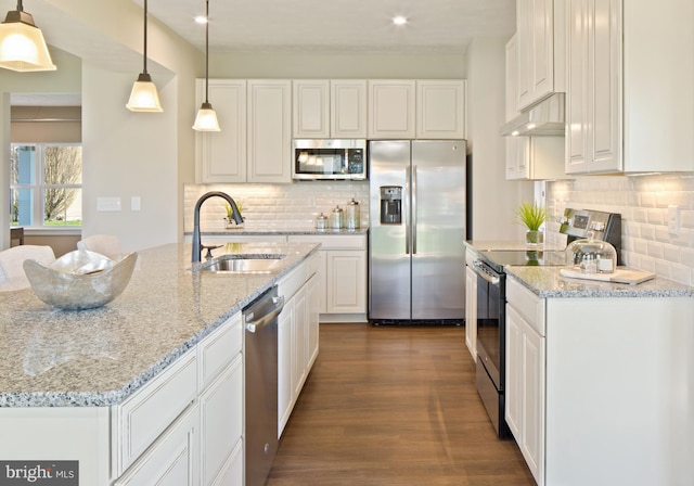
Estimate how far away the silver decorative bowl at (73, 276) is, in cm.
166.0
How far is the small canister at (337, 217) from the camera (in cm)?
584.0
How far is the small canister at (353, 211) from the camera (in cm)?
583.6
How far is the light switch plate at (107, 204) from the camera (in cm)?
521.5
